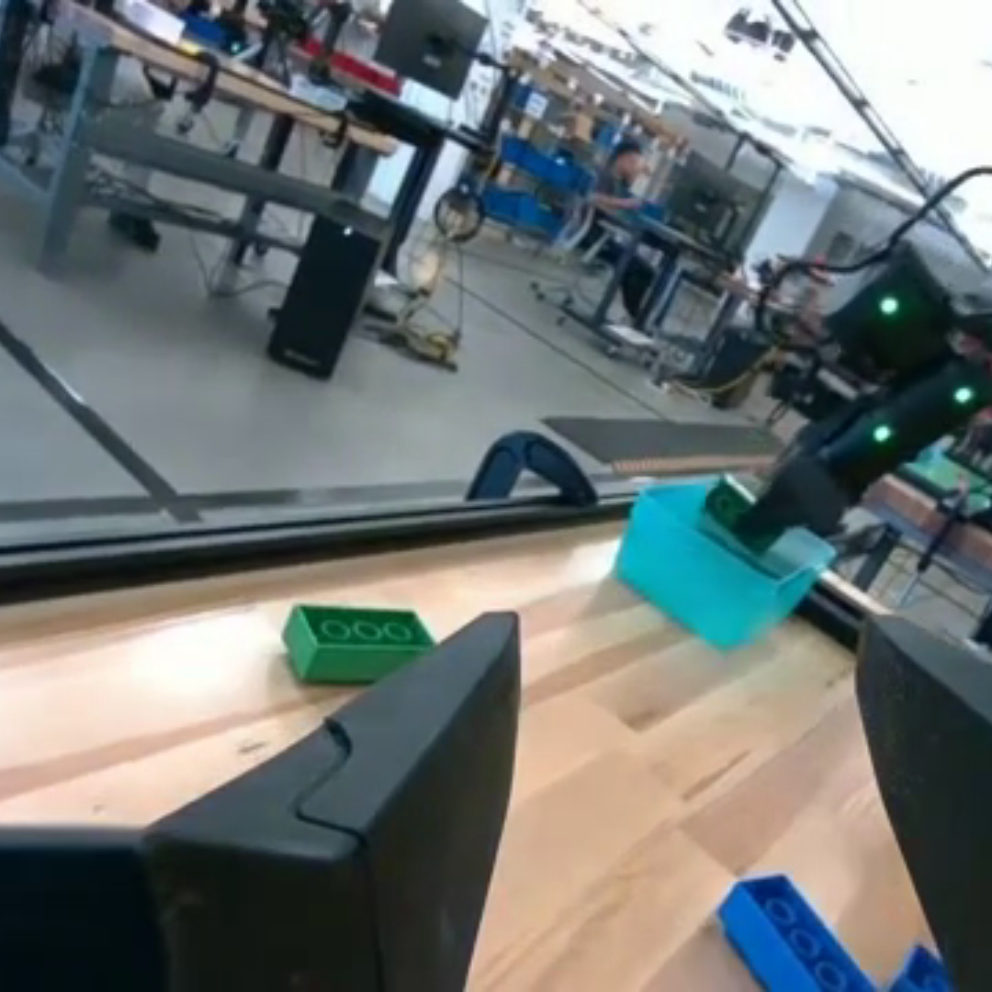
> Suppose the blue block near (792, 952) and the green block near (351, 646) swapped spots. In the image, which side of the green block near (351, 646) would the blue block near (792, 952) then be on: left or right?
left
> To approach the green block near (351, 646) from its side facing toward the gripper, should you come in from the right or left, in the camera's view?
right
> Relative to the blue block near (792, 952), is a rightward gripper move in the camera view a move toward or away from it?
toward
